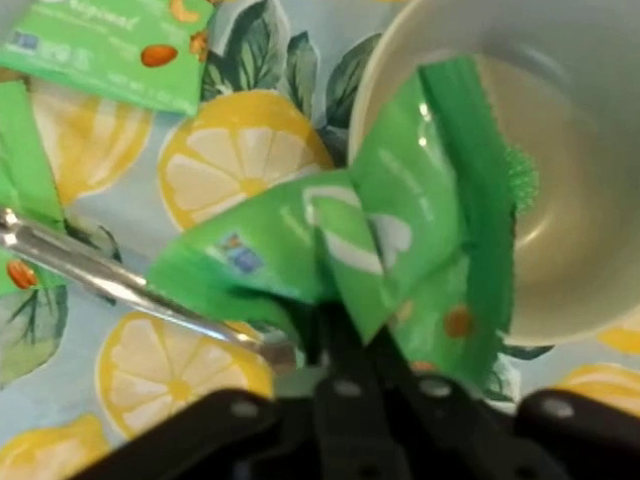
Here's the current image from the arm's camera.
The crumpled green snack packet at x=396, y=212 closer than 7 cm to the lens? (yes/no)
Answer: no
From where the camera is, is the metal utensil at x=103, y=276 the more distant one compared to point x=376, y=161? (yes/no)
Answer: yes
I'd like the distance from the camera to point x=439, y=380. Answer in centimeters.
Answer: 13.3 cm
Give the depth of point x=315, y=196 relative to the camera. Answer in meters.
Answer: 0.157 m
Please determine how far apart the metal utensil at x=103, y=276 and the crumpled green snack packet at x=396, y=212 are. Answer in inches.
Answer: 7.3 in
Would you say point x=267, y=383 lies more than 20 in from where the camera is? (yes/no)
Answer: no
